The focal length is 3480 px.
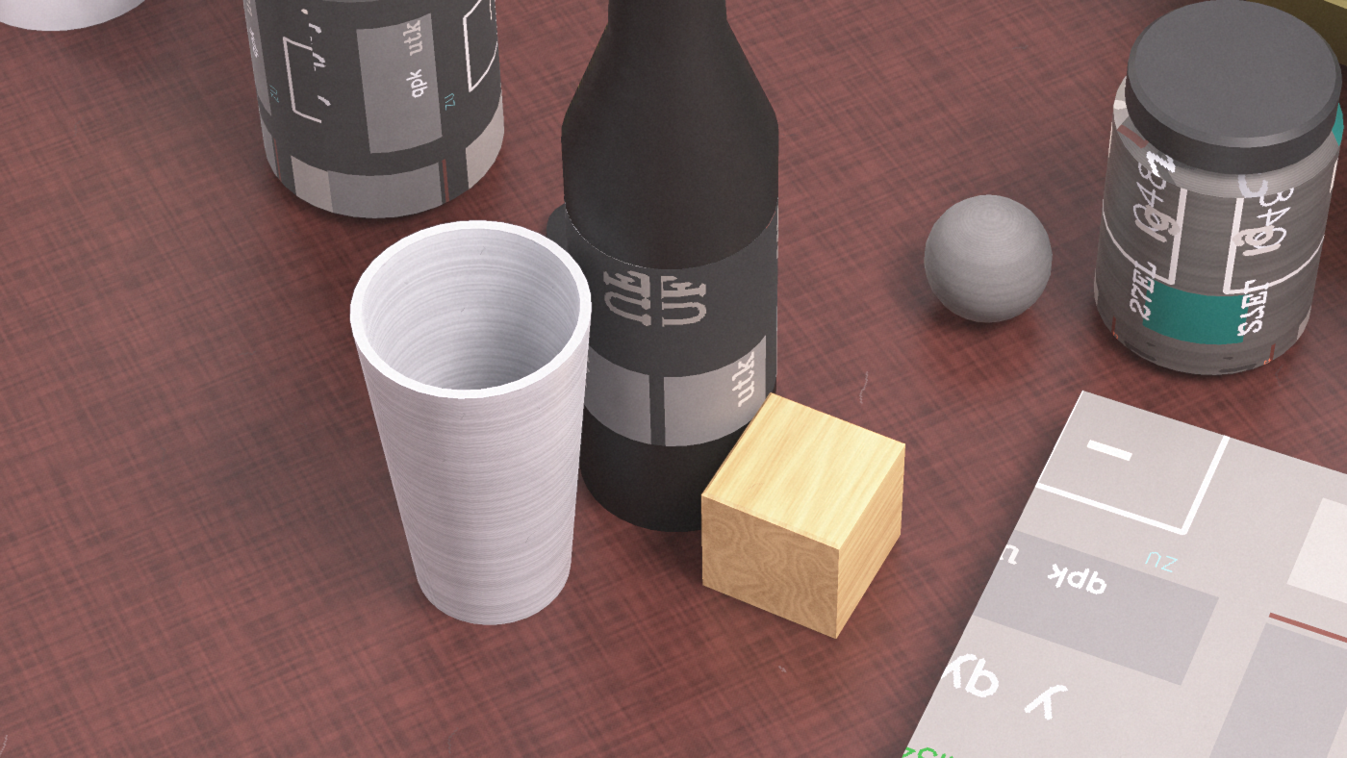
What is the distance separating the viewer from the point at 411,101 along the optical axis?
1.08 metres

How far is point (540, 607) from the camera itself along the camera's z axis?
102.0 centimetres

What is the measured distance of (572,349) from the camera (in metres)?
0.94

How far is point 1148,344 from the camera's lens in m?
1.07

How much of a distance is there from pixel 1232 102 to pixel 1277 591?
0.14m

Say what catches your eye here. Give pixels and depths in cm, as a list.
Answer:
- jar (1218,187): 101.2 cm
- cup (483,444): 94.5 cm

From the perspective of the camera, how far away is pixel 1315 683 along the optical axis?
3.191 ft

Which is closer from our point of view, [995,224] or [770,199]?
[770,199]

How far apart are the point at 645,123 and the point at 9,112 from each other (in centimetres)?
32.2

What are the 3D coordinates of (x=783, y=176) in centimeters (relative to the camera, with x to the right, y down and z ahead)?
(3.6, -6.6, 113.8)

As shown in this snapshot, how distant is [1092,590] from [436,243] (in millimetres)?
212

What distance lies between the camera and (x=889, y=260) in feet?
3.65

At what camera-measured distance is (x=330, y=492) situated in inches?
41.44

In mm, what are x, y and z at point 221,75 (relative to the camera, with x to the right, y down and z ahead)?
(-152, -102, 1174)

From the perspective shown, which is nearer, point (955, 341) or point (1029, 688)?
point (1029, 688)

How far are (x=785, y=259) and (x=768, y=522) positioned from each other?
149mm

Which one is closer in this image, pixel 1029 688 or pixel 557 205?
pixel 1029 688

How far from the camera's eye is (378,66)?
107.0cm
